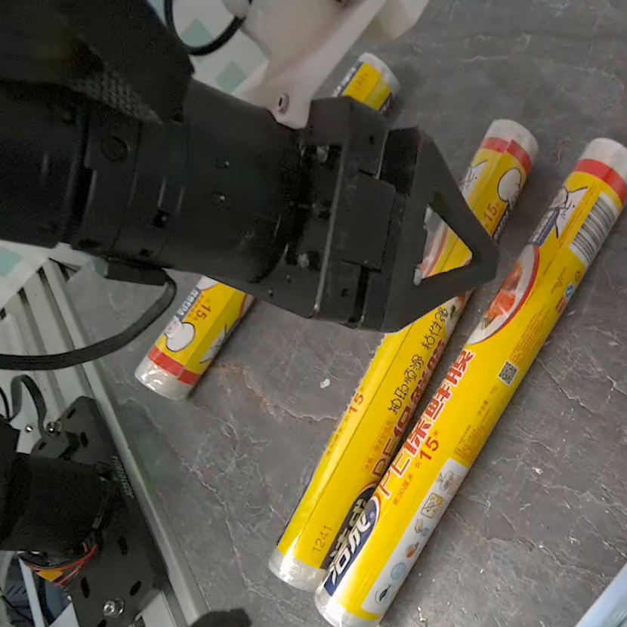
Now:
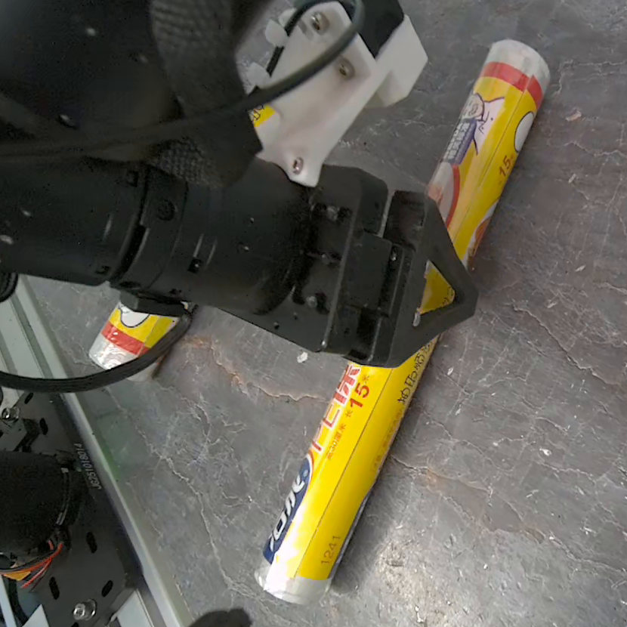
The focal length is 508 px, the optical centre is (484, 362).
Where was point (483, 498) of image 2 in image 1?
[481, 510]
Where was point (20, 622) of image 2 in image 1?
[48, 621]
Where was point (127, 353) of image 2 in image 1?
[168, 374]
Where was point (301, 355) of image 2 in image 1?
[324, 381]
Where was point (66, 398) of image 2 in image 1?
[105, 415]
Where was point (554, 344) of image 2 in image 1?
[547, 377]
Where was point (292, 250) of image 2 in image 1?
moved
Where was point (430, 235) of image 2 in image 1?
moved
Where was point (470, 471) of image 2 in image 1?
[470, 487]
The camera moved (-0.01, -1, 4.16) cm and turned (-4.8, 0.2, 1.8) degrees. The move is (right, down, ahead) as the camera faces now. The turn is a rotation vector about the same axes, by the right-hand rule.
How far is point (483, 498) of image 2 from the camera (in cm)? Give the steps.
Match in image 1: (481, 510)
Lens distortion: small, but non-square pixels can throw off triangulation
Depth ≈ 27.0 cm
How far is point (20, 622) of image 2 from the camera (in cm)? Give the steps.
Match in image 1: (48, 621)
Lens distortion: small, but non-square pixels can throw off triangulation
Depth ≈ 35.8 cm
